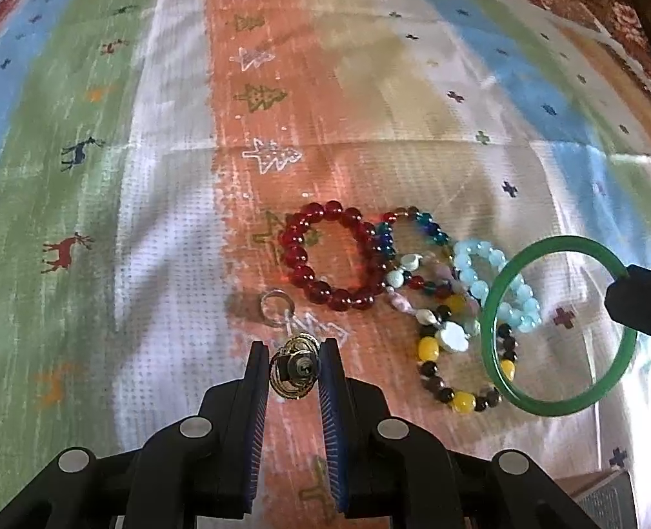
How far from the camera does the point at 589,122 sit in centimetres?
40.7

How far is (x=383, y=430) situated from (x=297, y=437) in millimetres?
125

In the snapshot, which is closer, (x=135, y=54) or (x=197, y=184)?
(x=197, y=184)

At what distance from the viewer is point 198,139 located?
270mm

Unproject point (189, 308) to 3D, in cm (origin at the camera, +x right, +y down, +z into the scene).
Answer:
(-7.4, 2.4, 20.7)

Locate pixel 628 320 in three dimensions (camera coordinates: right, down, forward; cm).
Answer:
(12.1, 2.2, 12.3)

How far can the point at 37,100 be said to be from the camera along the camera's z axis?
26.1 centimetres

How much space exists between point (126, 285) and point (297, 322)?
100mm

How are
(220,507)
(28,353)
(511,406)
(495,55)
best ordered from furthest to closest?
1. (495,55)
2. (511,406)
3. (28,353)
4. (220,507)

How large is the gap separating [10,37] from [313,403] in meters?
0.517

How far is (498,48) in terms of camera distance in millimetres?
446

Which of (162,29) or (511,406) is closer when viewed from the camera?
(511,406)

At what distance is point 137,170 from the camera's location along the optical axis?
0.244 meters

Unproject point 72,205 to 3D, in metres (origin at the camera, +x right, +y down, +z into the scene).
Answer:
(-0.165, -0.039, 0.221)

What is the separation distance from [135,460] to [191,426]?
15mm

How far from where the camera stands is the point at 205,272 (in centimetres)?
22.0

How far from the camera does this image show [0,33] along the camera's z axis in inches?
12.07

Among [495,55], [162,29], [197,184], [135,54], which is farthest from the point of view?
[495,55]

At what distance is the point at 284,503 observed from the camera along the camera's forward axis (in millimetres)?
168

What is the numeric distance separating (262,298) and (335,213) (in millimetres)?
76

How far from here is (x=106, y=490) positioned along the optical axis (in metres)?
0.060

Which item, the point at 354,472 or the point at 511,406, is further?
the point at 511,406

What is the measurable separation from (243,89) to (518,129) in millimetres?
268
